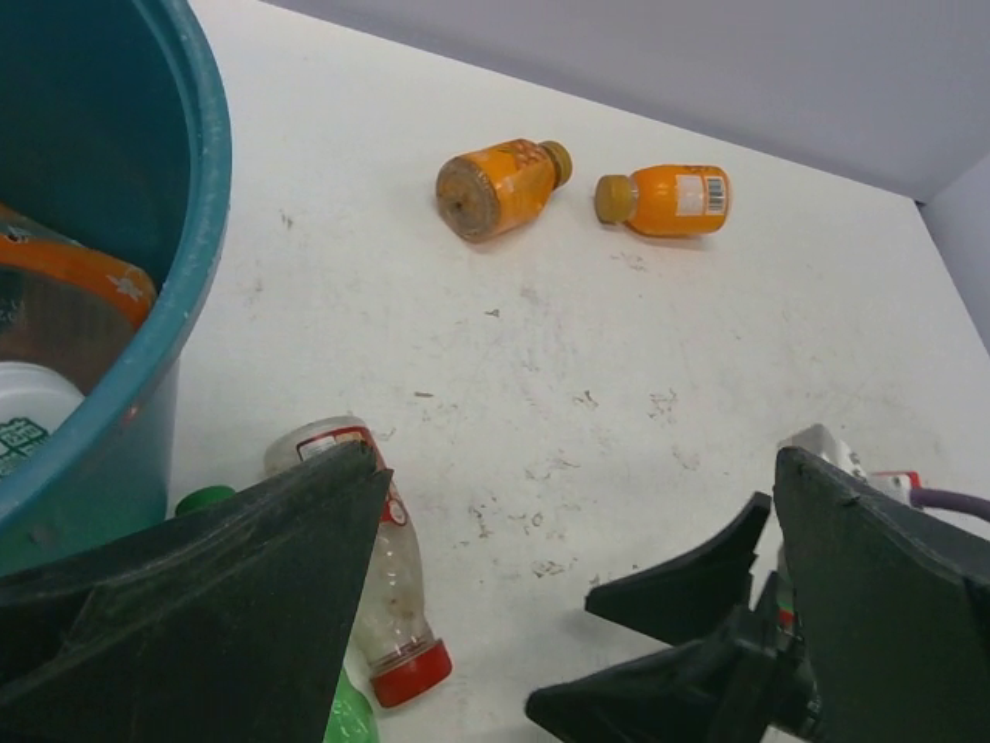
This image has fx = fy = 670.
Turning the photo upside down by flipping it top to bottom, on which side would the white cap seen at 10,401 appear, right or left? Left
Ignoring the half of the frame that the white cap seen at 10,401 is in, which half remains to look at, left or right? Right
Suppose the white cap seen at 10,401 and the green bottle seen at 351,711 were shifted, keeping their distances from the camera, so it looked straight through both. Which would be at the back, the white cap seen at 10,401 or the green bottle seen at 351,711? The green bottle
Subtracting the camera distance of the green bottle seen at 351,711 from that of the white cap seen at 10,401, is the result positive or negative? Negative
